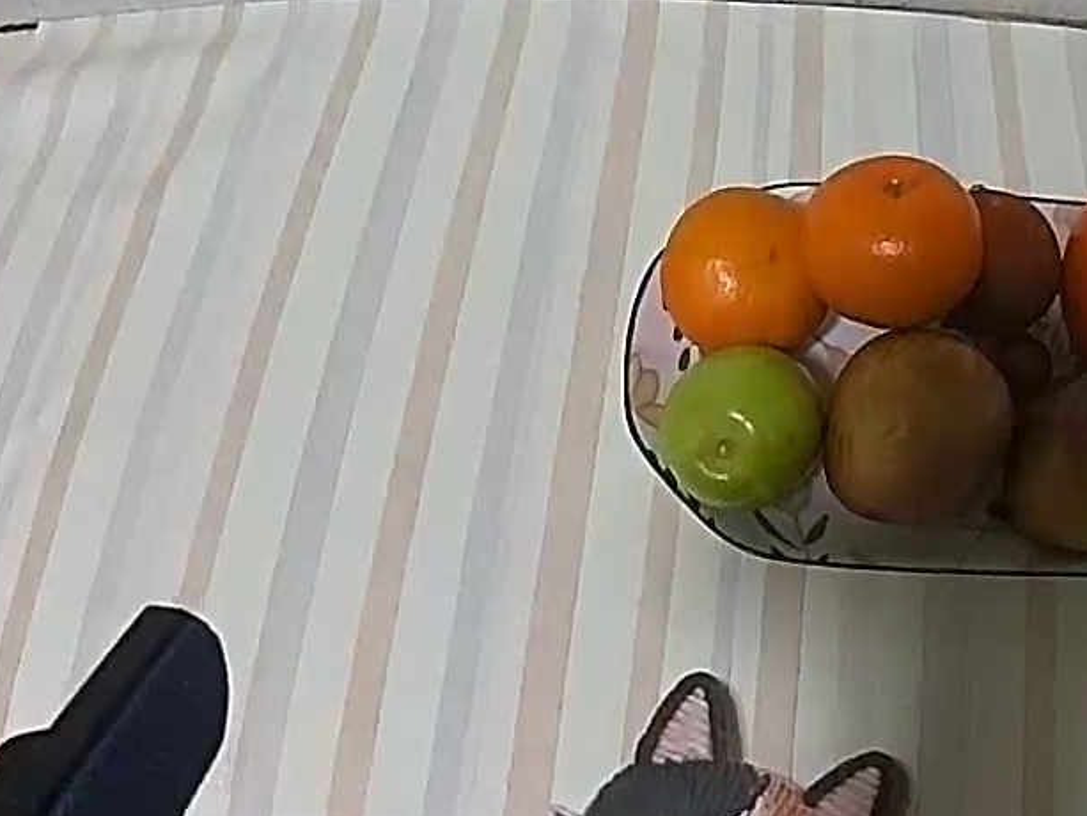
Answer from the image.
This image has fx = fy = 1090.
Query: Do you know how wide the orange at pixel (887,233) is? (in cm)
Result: About 5.9 centimetres across.
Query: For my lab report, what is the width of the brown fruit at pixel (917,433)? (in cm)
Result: About 5.9 centimetres.
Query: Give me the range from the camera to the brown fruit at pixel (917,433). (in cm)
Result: Close to 33.1 centimetres.
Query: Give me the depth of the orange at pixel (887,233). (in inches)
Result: The camera is 13.5 inches from the orange at pixel (887,233).
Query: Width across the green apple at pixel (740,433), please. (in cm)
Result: Close to 5.2 centimetres.
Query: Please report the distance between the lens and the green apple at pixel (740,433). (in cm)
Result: Looks like 33.8 centimetres.
